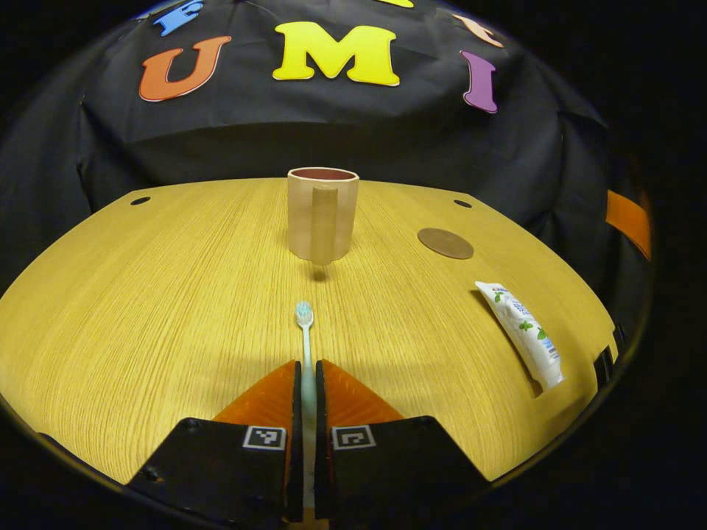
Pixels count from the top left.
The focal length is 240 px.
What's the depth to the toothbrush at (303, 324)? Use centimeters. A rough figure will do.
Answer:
about 17 cm
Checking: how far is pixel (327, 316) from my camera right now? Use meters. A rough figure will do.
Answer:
about 0.19 m
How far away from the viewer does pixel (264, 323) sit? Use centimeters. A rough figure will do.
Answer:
about 17 cm
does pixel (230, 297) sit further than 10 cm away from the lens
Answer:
yes
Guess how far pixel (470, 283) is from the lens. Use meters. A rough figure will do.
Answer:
about 0.26 m
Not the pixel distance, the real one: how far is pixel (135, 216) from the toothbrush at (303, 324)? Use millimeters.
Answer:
about 422 mm
